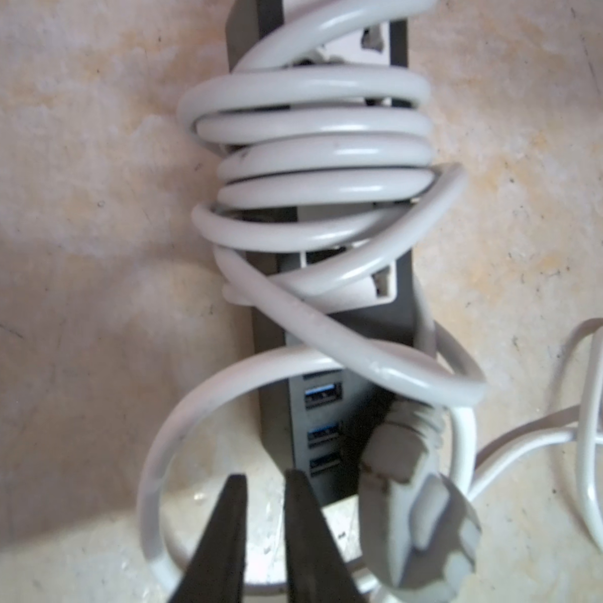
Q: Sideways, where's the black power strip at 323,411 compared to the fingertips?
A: 1.9 cm right.
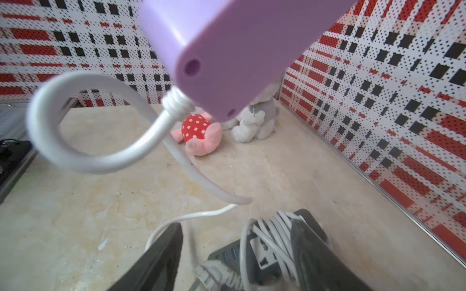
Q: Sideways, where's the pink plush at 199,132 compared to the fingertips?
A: 8.2 cm left.
